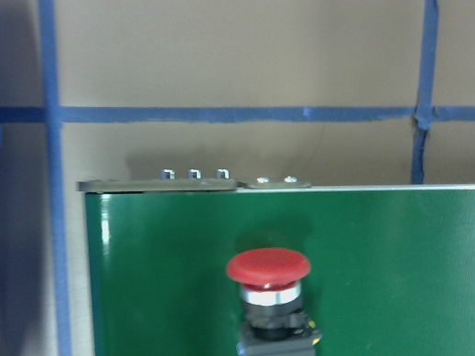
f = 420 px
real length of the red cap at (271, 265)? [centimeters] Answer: 4.1 cm
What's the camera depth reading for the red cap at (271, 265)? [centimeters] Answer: 20.8 cm
